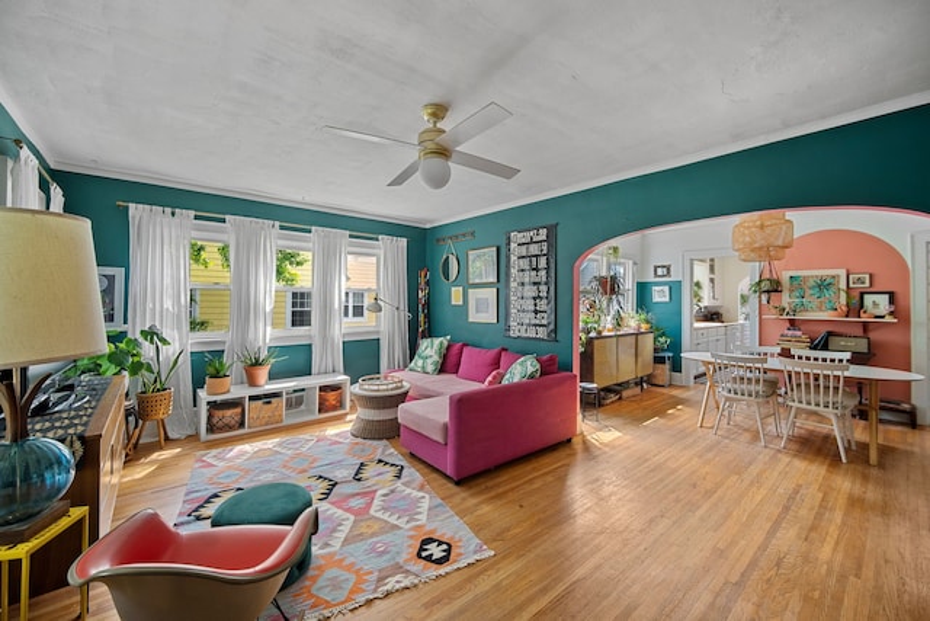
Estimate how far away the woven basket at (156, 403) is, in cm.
350.4
